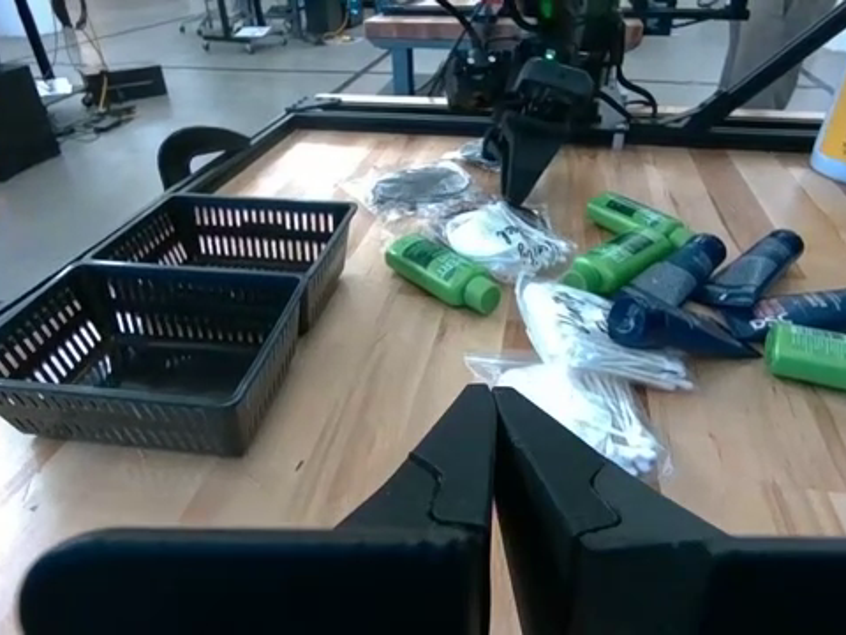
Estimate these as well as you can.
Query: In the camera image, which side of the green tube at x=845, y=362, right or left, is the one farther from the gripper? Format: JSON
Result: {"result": "right"}
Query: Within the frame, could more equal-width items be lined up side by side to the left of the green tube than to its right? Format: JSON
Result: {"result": "yes"}
